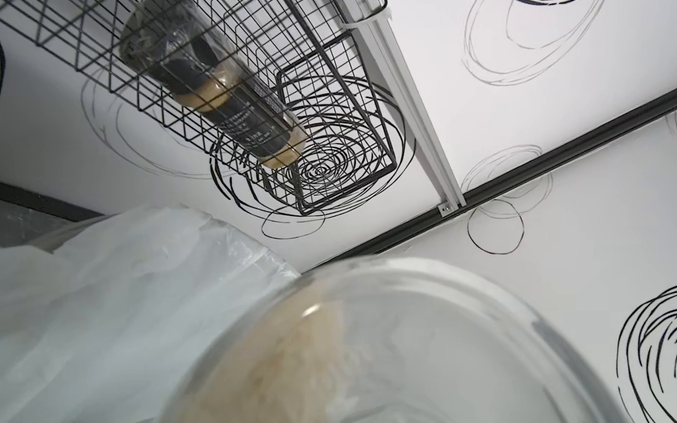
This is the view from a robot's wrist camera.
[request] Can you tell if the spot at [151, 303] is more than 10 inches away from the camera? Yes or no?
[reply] no
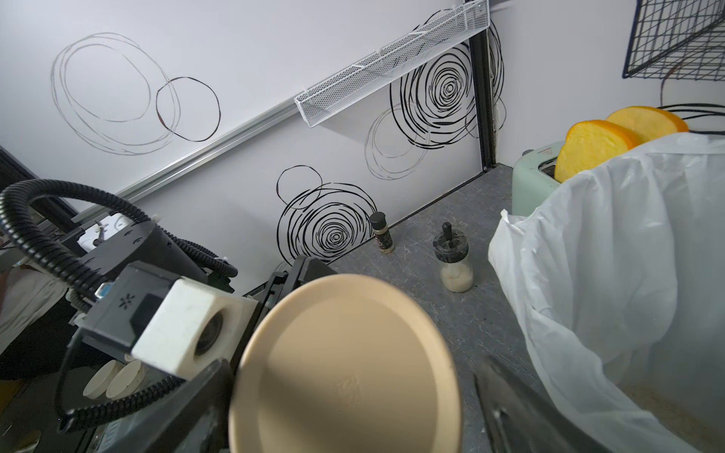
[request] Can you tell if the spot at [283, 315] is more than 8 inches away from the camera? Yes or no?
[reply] no
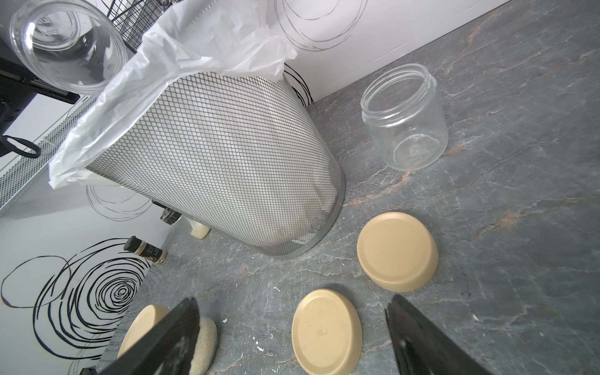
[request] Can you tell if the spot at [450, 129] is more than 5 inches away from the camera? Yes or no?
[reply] yes
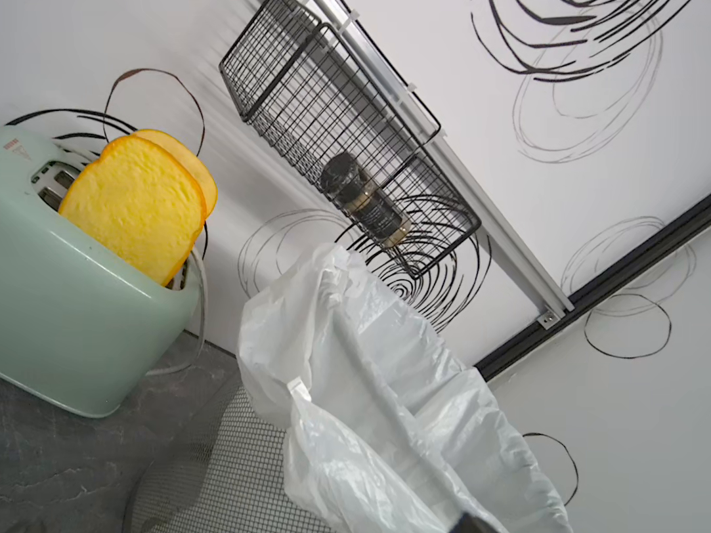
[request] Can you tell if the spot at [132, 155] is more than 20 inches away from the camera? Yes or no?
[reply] no
